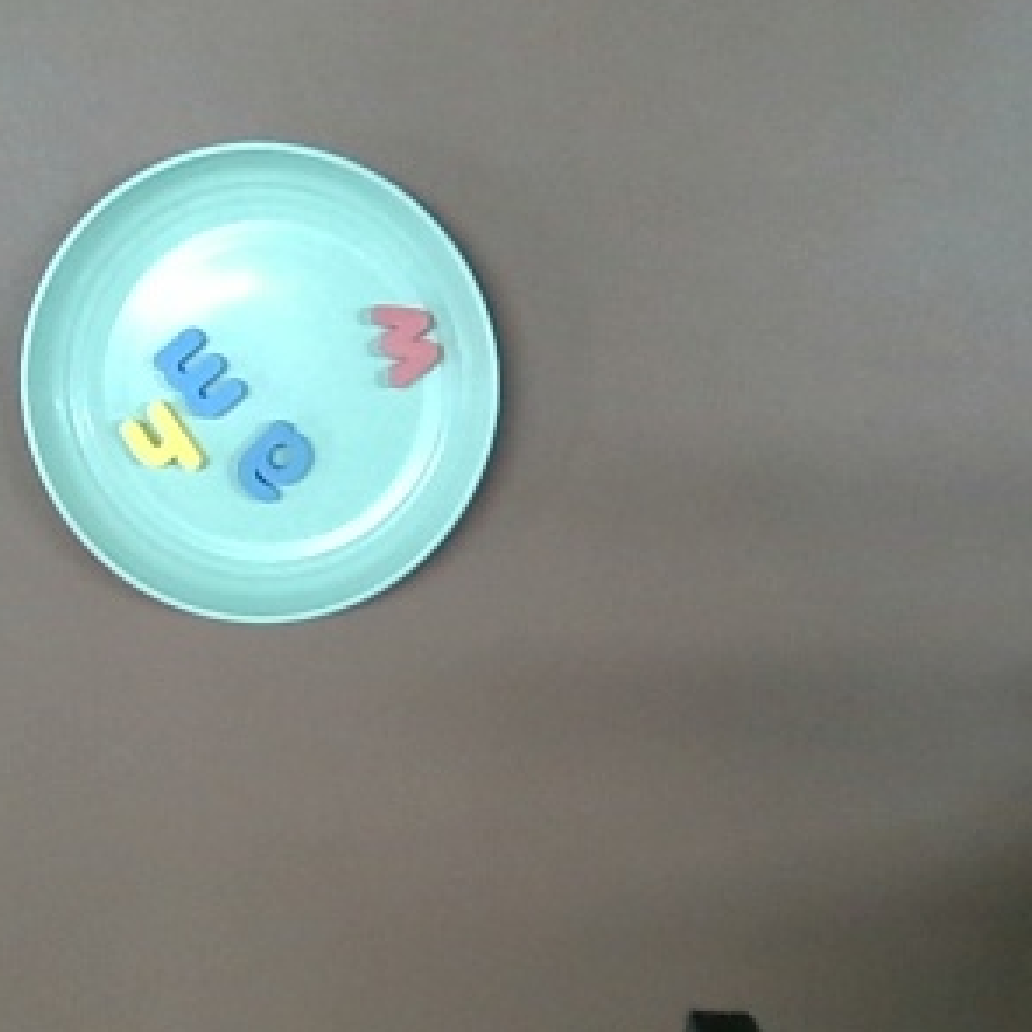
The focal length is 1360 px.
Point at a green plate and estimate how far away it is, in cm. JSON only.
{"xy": [99, 488], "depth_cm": 58.4}
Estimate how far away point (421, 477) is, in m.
0.583
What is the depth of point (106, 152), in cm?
57.1
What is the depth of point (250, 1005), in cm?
64.2
